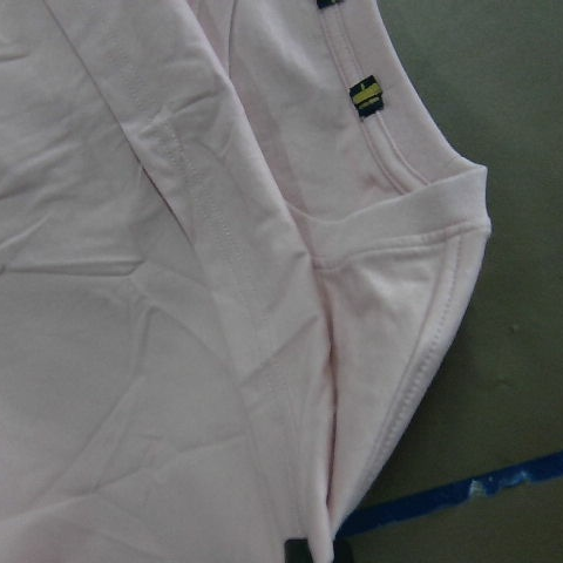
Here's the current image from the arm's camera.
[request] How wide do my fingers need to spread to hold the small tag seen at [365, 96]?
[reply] 13 millimeters
